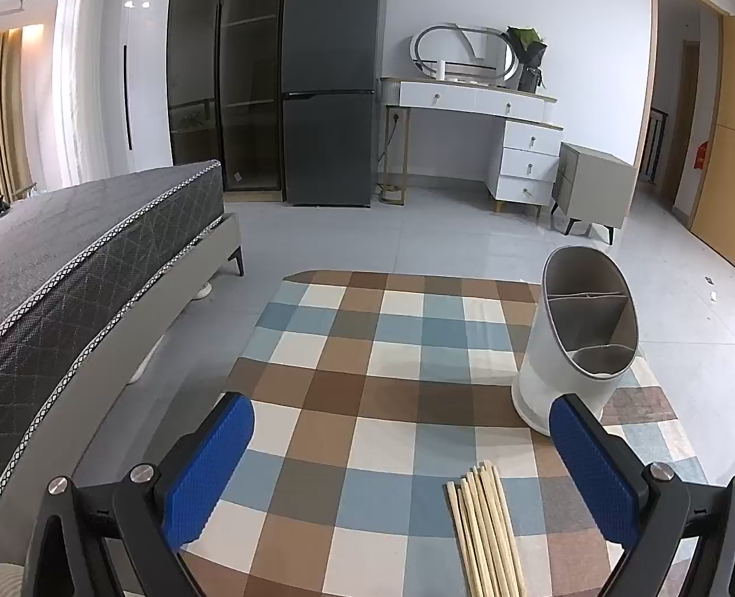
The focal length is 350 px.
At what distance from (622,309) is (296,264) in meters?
1.211

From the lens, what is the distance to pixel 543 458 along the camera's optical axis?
30.2cm

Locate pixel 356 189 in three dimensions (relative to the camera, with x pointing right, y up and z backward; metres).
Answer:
(-0.066, 0.588, -1.851)

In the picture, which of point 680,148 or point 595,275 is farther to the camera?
point 680,148

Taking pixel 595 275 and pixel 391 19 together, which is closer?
pixel 595 275

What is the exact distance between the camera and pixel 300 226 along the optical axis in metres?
1.698

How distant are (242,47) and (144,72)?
76.7 centimetres

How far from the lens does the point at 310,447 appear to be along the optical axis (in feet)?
1.077

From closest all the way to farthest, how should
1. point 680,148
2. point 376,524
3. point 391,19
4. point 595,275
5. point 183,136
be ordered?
point 376,524, point 595,275, point 391,19, point 183,136, point 680,148

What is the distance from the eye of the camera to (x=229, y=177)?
196.9 centimetres

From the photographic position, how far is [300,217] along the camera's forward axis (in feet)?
5.871

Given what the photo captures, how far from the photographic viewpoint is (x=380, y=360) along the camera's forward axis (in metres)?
0.434

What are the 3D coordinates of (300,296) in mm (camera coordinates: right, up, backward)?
(-105, 3, -552)

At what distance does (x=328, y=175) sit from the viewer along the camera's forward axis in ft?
5.938

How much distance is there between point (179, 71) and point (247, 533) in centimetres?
231.8

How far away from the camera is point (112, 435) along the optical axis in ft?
2.169

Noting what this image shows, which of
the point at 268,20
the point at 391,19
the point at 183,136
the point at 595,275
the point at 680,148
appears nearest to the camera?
the point at 595,275

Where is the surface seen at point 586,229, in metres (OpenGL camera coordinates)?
(1.288, 0.416, -1.784)

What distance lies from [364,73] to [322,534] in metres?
1.785

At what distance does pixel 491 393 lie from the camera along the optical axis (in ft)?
1.252

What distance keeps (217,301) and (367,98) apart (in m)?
1.190

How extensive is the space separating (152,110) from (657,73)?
4843 mm

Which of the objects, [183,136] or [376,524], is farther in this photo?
[183,136]
